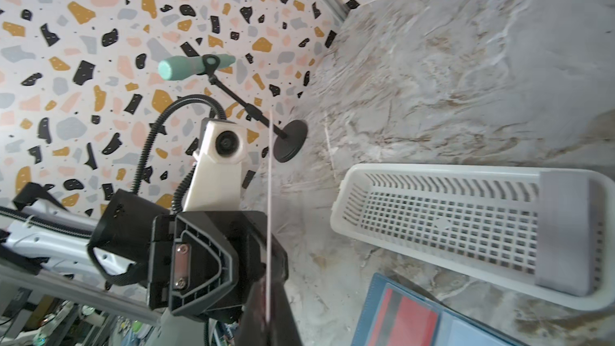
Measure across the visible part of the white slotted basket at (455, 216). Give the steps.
Physical size ~ 10.6 cm
Opposite edges: (471, 276), (504, 166)
Size in the image = sqrt((504 - 471)**2 + (276 - 166)**2) = 115 px
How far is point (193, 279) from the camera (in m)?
0.194
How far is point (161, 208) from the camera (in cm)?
29.1
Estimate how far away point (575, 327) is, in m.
0.215
